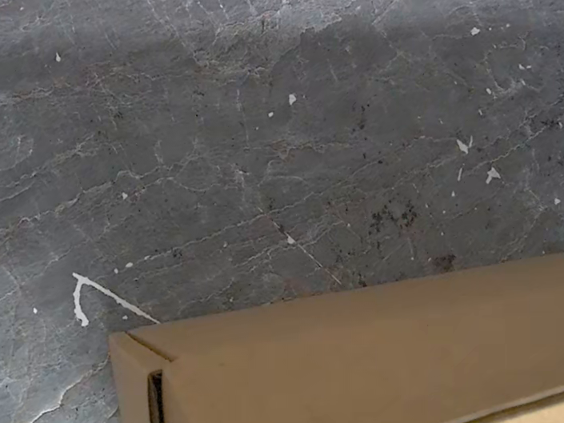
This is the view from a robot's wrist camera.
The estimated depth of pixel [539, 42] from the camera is 39.2 cm.
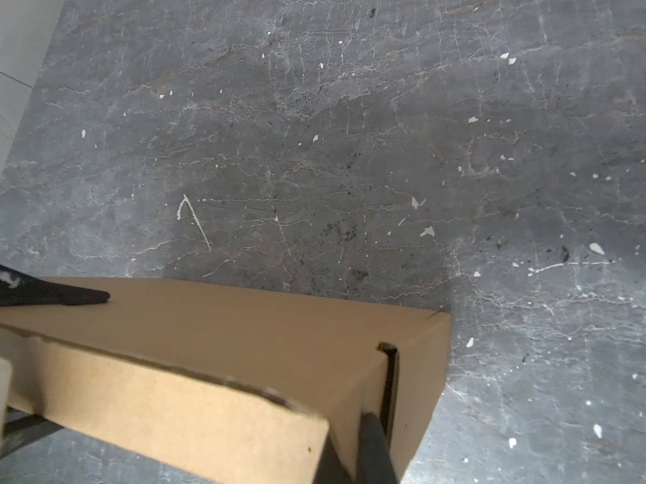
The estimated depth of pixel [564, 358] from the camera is 22.2 cm.
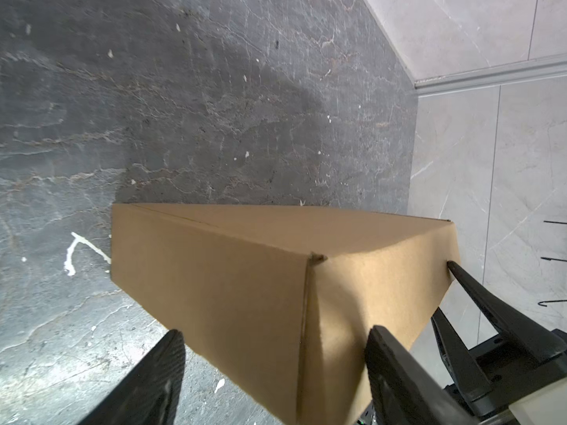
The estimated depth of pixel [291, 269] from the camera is 8.0 cm.
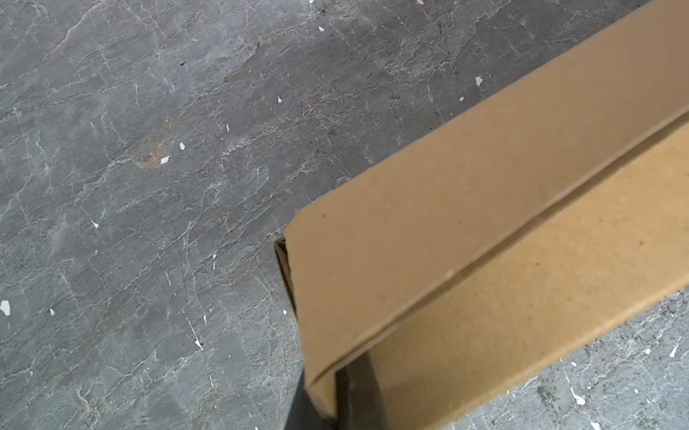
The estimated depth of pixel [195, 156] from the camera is 28.2 cm.
